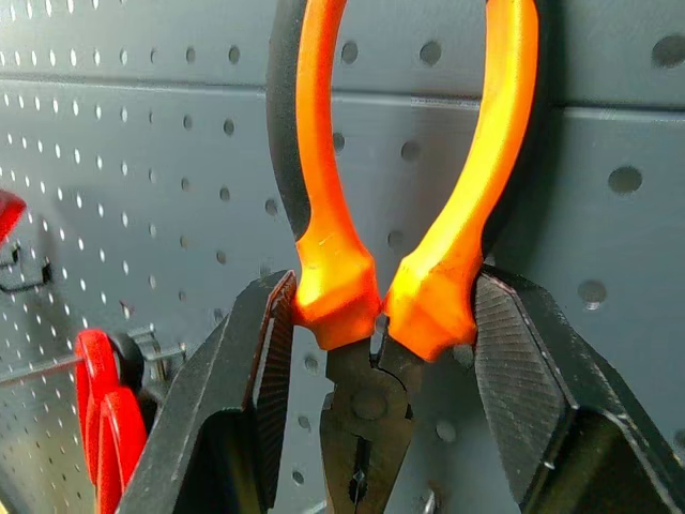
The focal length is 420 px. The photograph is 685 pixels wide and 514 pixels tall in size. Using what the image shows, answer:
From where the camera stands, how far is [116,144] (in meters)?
0.19

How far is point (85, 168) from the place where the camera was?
0.694 ft

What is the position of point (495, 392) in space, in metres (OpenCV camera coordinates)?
(0.031, 0.026, 0.081)

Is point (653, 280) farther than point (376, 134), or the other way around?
point (376, 134)

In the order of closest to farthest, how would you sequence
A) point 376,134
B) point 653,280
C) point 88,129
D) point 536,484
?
1. point 536,484
2. point 653,280
3. point 376,134
4. point 88,129

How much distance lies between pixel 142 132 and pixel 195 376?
145mm

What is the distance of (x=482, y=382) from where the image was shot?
8.8 centimetres

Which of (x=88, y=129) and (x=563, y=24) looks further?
(x=88, y=129)

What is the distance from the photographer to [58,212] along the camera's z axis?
23.8 cm

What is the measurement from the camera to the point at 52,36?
0.688 ft

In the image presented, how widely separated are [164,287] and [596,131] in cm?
17.0

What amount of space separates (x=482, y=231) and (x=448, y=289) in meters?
0.01

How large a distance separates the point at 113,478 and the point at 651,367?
17.6 centimetres

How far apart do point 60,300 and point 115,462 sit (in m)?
0.14

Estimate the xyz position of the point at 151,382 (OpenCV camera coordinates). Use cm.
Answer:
(-7.4, 5.1, 16.8)

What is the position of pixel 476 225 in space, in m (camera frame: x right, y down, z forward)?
(0.028, -0.006, 0.083)

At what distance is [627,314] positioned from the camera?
91 mm

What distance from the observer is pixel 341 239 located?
0.08 m

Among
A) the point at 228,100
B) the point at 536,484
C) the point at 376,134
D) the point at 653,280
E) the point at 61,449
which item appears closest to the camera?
the point at 536,484

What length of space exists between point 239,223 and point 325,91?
3.36 inches

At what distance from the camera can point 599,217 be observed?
90 millimetres

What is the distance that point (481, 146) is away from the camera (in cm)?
8.3

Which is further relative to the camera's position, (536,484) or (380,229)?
(380,229)
